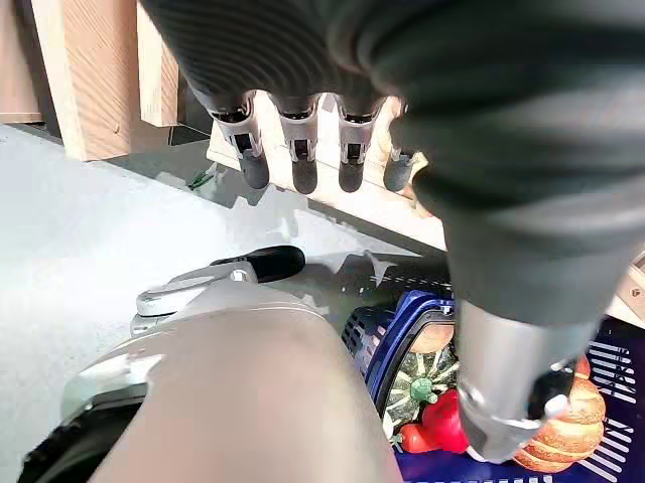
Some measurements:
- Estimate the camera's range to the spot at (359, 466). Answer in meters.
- 0.094 meters.
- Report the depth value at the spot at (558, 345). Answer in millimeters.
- Estimated at 64 millimeters.
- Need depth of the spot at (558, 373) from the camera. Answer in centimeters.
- Maybe 7.0 centimeters.
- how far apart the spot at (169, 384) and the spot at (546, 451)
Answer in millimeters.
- That's roughly 526 millimeters.
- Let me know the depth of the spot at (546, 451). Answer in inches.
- Roughly 16.9 inches from the viewpoint.
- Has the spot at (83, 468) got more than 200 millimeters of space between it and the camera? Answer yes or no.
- no
